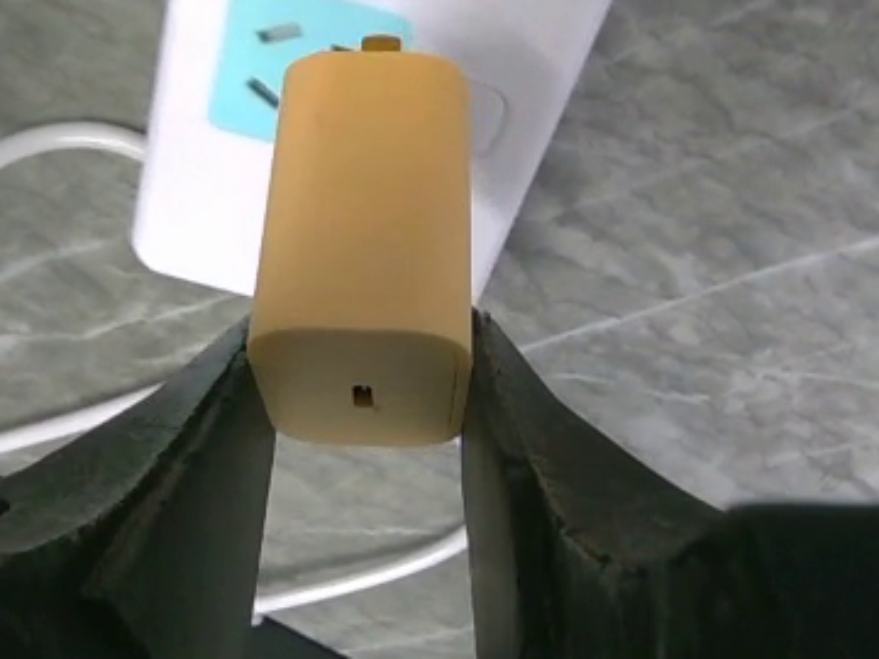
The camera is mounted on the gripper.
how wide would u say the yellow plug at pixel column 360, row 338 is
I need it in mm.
26 millimeters
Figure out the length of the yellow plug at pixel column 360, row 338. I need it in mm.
55 millimeters
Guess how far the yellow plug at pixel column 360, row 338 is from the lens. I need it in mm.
115 millimeters
